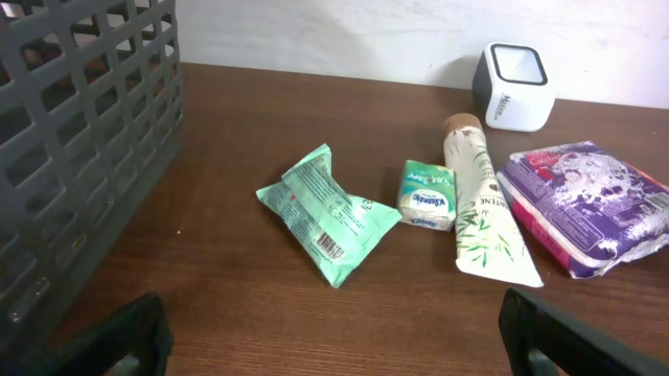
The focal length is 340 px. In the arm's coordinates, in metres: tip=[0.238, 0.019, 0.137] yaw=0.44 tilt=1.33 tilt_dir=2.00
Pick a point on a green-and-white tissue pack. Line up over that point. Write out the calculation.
Green-and-white tissue pack: pixel (428, 195)
Going straight down, the gripper lands: below the picture
Gap right in the picture ≈ 0.098 m
Gap up in the picture ≈ 0.194 m
Picture right, in the arm's axes = (cos(yaw), sin(yaw)) = (cos(0.44), sin(0.44)) = (0.905, 0.426)
Picture up, in the arm's axes = (-sin(yaw), cos(yaw)) = (-0.426, 0.905)
Move = gap right * picture right + gap up * picture up = 0.098 * (0.905, 0.426) + 0.194 * (-0.426, 0.905) = (0.006, 0.217) m
New position = tip + move = (0.238, 0.019) + (0.006, 0.217) = (0.244, 0.236) m
Distance to move = sqrt(0.006^2 + 0.217^2) = 0.217 m
Already lined up (within 0.02 m)? 0.217 >= 0.02, so no
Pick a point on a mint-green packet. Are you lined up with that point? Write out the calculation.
Mint-green packet: pixel (326, 213)
Going straight down, the gripper lands: below the picture
Gap right in the picture ≈ 0.001 m
Gap up in the picture ≈ 0.150 m
Picture right, in the arm's axes = (cos(yaw), sin(yaw)) = (cos(0.44), sin(0.44)) = (0.905, 0.426)
Picture up, in the arm's axes = (-sin(yaw), cos(yaw)) = (-0.426, 0.905)
Move = gap right * picture right + gap up * picture up = 0.001 * (0.905, 0.426) + 0.150 * (-0.426, 0.905) = (-0.063, 0.136) m
New position = tip + move = (0.238, 0.019) + (-0.063, 0.136) = (0.175, 0.155) m
Distance to move = sqrt((-0.063)^2 + 0.136^2) = 0.150 m
Lined up (within 0.02 m)? 0.150 >= 0.02, so no
